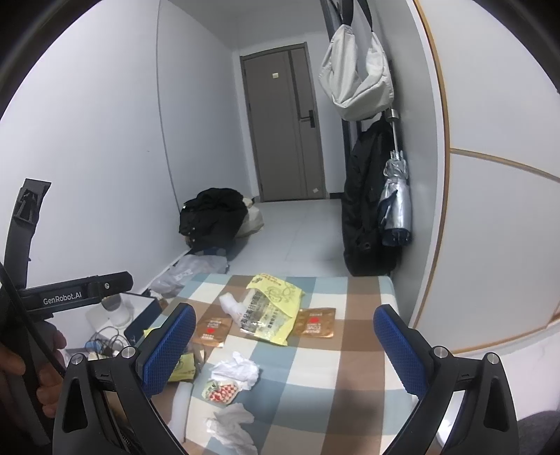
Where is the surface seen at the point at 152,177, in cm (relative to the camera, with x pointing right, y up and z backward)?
(-83.7, 41.2, -113.5)

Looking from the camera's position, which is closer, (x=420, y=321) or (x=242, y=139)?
(x=420, y=321)

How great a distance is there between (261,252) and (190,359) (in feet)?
4.043

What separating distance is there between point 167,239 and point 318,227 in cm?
117.9

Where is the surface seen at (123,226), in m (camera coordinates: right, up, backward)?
(-0.891, 0.094, -0.946)

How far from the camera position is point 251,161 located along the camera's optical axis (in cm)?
253.3

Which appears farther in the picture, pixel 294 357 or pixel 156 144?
pixel 156 144

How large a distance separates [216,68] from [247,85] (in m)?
0.570

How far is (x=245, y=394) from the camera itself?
0.226 metres

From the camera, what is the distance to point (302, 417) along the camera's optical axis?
0.191 meters

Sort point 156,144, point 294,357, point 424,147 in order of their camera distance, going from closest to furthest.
point 294,357 → point 424,147 → point 156,144

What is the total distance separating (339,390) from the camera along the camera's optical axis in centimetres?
21.6

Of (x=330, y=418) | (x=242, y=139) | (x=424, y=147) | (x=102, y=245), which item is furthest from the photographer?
(x=242, y=139)

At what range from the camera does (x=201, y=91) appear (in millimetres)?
1481

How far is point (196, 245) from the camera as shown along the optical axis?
128.5cm

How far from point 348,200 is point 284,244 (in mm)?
1053

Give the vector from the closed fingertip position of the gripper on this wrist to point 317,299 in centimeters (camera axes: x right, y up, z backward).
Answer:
(5.7, -6.5, -25.1)

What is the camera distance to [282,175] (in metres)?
2.580

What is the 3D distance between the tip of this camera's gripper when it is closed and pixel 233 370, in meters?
0.178

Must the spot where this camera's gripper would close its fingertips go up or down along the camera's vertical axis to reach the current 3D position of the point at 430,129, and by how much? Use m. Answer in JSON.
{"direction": "up", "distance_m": 0.236}

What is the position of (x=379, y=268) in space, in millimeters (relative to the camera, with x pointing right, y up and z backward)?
(265, -71, -568)

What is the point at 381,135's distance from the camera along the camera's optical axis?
45.7cm

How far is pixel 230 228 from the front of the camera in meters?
1.324

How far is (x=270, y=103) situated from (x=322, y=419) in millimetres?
2755

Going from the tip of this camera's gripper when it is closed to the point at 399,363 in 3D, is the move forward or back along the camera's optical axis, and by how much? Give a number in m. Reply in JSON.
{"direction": "back", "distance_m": 0.055}

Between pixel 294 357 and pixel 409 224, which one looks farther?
pixel 409 224

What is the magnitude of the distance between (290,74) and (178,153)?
5.508 ft
